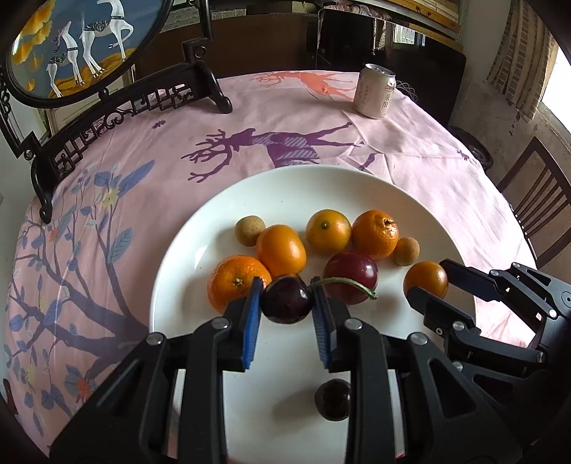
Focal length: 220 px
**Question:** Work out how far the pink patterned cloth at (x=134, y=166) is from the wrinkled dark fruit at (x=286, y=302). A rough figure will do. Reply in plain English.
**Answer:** Taking depth into account, the pink patterned cloth at (x=134, y=166) and the wrinkled dark fruit at (x=286, y=302) are 28 cm apart.

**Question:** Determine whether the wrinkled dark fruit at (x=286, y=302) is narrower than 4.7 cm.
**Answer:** Yes

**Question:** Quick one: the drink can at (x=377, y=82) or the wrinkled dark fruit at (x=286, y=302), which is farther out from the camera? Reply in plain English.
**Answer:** Between the wrinkled dark fruit at (x=286, y=302) and the drink can at (x=377, y=82), the one lying at greater depth is the drink can.

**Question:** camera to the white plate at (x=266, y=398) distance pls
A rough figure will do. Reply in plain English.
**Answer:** Looking through the camera, the white plate at (x=266, y=398) is about 12 cm away.

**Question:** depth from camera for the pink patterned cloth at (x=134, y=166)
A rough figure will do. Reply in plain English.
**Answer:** The z-distance from the camera to the pink patterned cloth at (x=134, y=166) is 24 cm.

